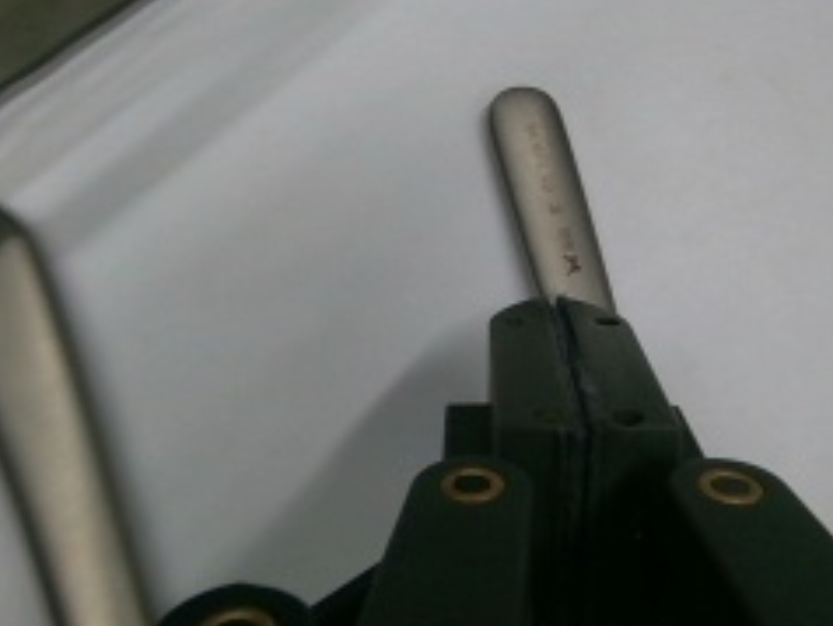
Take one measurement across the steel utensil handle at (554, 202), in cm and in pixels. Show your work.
Physical span ≈ 1.2 cm
Endpoints: (516, 213), (583, 194)
Span in the image = √((583 − 516)² + (213 − 194)²) = 70 px
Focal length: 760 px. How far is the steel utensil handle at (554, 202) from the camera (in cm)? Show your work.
Depth = focal length × physical span ÷ span in the image = 760 × 1.2 ÷ 70 = 13.0 cm
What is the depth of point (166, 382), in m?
0.115
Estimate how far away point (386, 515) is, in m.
0.110
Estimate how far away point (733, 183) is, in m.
0.136
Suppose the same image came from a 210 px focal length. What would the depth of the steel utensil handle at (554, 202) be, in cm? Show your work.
Depth = focal length × physical span ÷ span in the image = 210 × 1.2 ÷ 70 = 3.6 cm
